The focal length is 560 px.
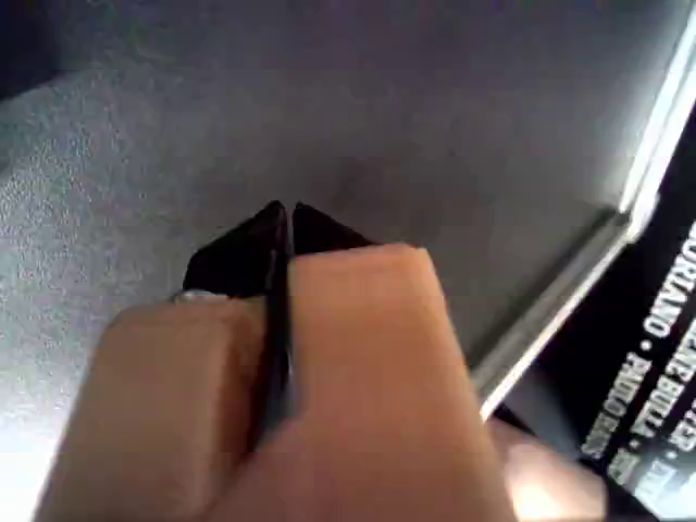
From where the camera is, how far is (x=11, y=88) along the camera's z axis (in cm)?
14.5
